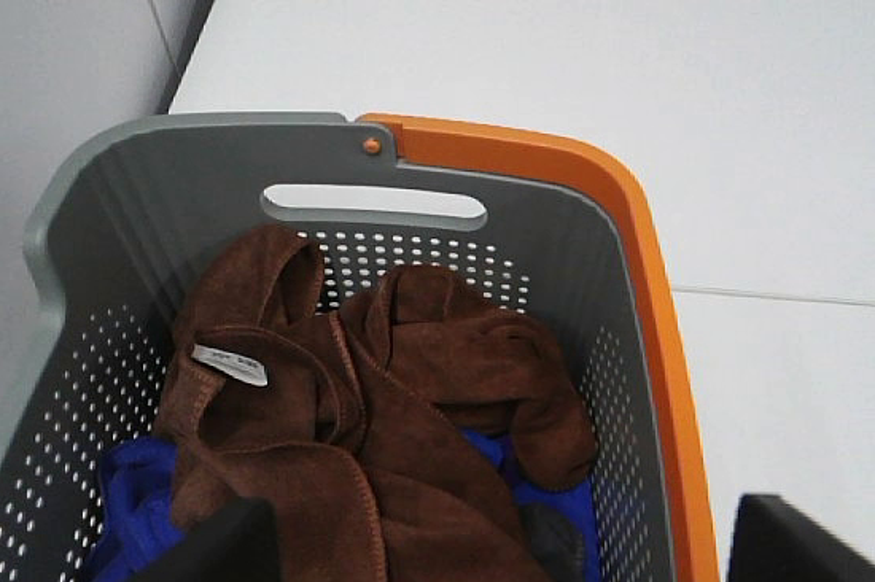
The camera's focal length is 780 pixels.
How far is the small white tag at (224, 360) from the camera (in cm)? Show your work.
Real size: about 3.6 cm
Opposite edges: (192, 348), (268, 378)
Size in the image = sqrt((268 - 192)^2 + (378 - 348)^2) = 82 px
Distance from the camera = focal length * real size / size in the image = 780 * 3.6 / 82 = 34.2 cm
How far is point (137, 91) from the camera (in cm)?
59.7
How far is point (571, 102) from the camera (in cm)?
67.8
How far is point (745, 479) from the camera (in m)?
0.50
